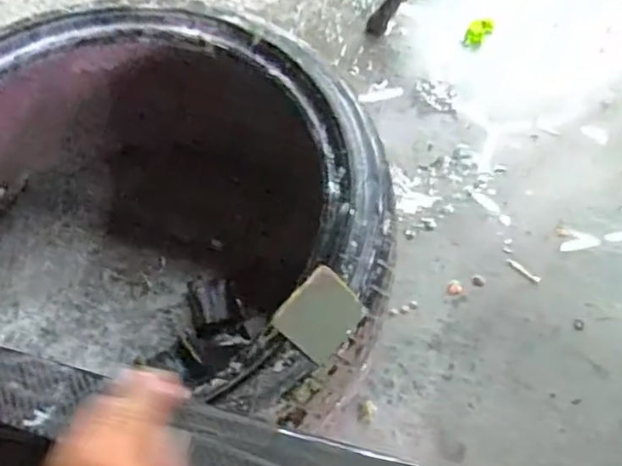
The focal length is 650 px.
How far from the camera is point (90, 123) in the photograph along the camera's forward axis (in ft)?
3.049

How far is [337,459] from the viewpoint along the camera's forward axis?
1.554 feet

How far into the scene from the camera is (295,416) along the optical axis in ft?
1.832

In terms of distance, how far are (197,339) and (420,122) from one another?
0.459 m

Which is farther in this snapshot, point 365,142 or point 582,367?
point 582,367

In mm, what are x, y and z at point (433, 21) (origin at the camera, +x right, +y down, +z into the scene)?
(196, -338, 1092)

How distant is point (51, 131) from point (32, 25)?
7.33 inches

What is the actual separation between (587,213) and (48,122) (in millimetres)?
755

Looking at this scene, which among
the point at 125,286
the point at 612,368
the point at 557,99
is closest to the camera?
the point at 612,368

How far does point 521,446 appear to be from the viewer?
74.7 cm

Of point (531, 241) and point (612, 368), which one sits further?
point (531, 241)

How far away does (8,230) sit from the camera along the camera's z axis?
2.942 ft

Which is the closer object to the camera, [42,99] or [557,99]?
[42,99]

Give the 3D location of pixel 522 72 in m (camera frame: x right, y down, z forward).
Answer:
(0.331, -0.248, 1.060)

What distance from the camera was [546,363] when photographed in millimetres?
786

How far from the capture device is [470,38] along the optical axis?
1.079 m

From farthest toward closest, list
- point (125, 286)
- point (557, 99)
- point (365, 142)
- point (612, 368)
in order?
point (557, 99) → point (125, 286) → point (612, 368) → point (365, 142)

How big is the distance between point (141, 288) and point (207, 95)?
0.279 m

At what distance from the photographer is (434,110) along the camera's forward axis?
0.992m

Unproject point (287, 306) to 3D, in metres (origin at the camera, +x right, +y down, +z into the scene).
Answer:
(-0.022, 0.066, 0.573)

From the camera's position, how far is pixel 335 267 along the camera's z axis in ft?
1.964

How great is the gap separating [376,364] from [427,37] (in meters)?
0.564

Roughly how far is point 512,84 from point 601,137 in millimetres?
157
